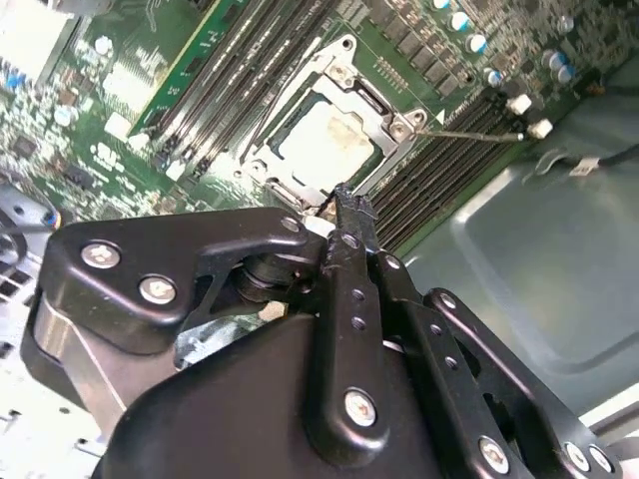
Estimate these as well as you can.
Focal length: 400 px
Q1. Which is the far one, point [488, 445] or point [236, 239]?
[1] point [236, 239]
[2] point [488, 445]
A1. 1

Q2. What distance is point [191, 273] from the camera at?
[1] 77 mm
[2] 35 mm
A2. 1

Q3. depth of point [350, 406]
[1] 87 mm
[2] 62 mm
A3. 2

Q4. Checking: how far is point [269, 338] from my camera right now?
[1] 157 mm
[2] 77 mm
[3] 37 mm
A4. 2

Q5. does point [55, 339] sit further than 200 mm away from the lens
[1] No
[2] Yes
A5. 1

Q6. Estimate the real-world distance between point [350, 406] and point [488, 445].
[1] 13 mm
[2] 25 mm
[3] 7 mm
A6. 2

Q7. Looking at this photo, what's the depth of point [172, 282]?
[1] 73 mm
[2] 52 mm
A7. 1

